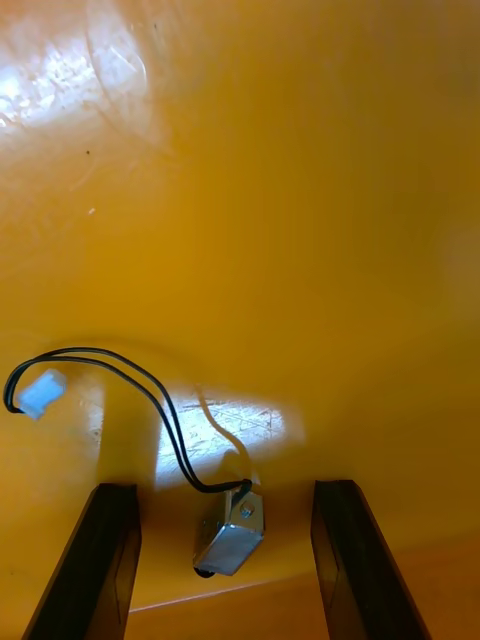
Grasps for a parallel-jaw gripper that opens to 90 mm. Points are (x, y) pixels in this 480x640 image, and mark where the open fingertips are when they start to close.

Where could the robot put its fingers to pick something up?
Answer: [[162, 510], [282, 546]]

